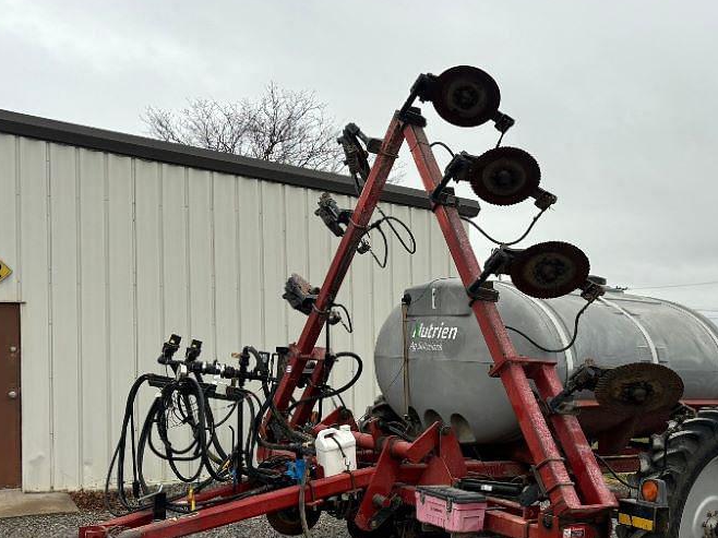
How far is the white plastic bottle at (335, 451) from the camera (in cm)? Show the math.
Opposite edges: (332, 427), (332, 476)
Real size ~ 27.8 cm
Size in pixels = 476 - 427 = 49 px
Focal length ~ 770 px
Distance = focal length * real size / size in pixels = 770 * 27.8 / 49 = 436.9 cm
